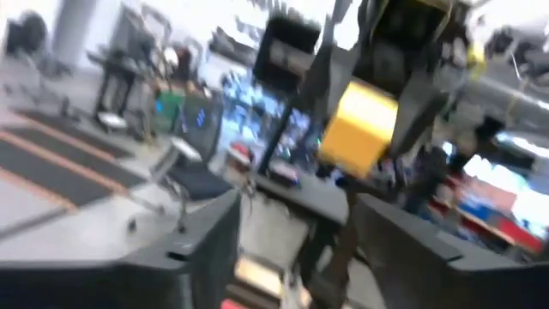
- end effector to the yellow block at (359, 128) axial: 4.6 cm
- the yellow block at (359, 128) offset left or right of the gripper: 3.3 cm to the right
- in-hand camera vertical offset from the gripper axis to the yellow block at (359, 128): 2.0 cm up
